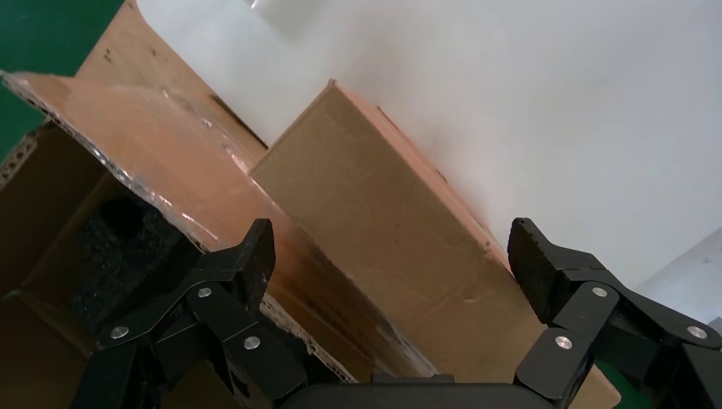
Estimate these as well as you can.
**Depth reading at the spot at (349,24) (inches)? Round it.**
Measured from the camera, the spot at (349,24) is 11in away.

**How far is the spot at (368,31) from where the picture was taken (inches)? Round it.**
The distance from the camera to the spot at (368,31) is 11in.

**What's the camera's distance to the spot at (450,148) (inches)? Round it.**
The spot at (450,148) has a depth from the camera of 12in.

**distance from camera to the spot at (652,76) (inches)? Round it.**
The camera depth at the spot at (652,76) is 11in.

